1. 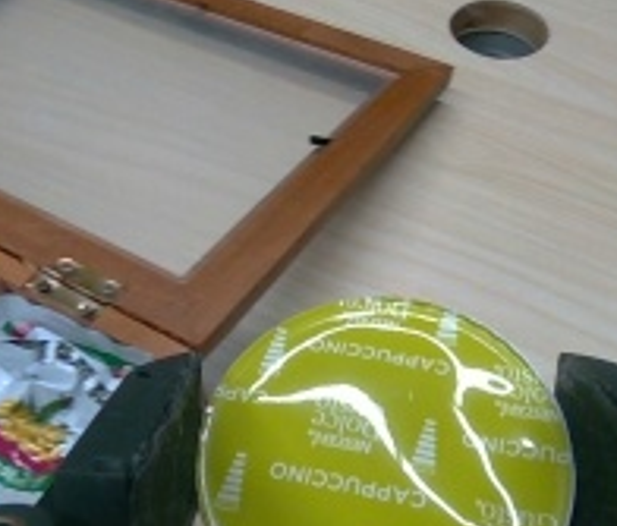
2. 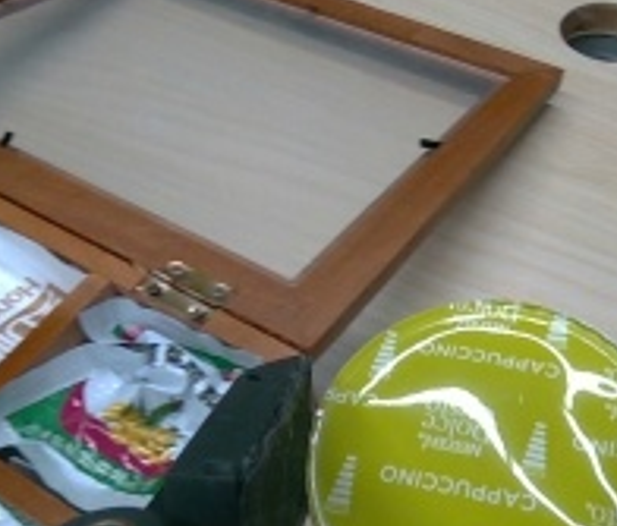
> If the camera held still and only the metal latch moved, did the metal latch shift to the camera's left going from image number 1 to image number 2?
no
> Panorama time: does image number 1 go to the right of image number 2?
yes
